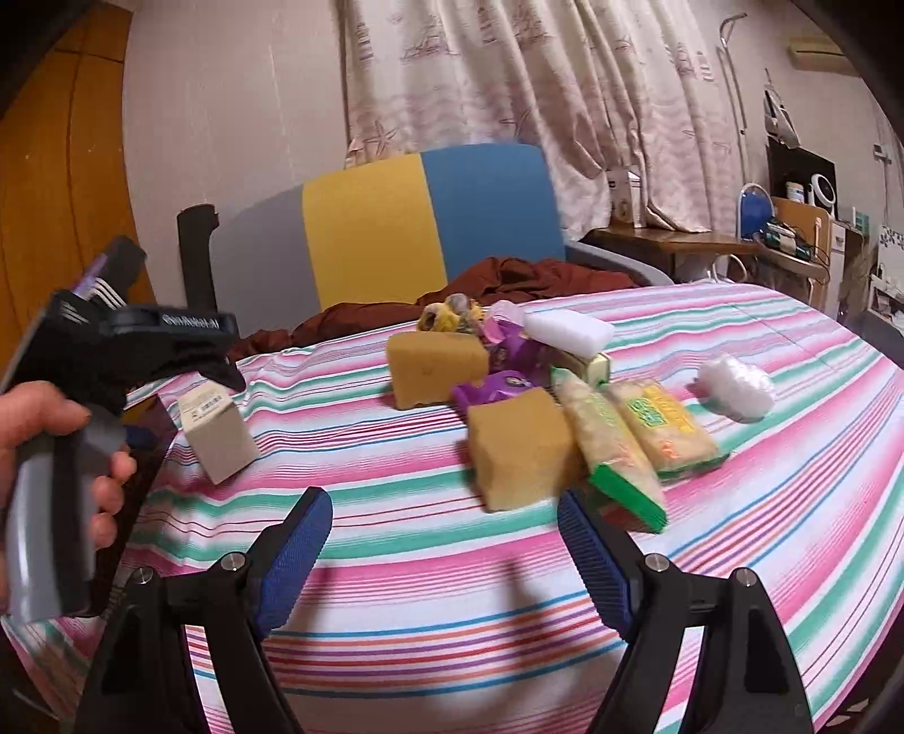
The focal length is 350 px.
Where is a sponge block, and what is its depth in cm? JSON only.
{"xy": [525, 454], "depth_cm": 17.4}
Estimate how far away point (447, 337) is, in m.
0.296
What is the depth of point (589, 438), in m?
0.163
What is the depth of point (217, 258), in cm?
90.9
